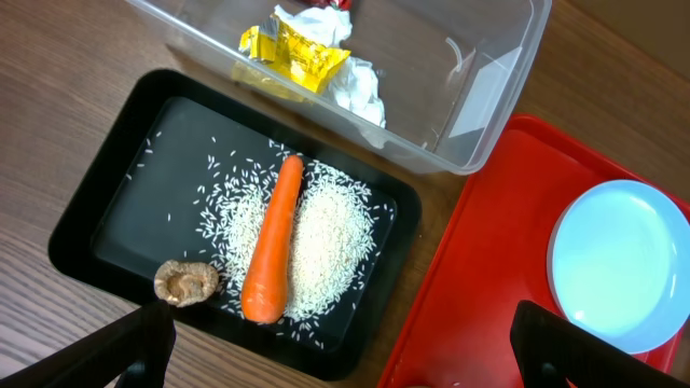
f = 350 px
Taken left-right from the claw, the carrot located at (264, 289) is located sixty-seven millimetres left.
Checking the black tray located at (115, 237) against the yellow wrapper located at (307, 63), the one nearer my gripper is the yellow wrapper.
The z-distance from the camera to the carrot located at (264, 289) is two hundred ninety-two millimetres.
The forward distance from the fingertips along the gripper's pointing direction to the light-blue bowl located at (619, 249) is two hundred fifty-eight millimetres.
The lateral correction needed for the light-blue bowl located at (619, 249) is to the right.
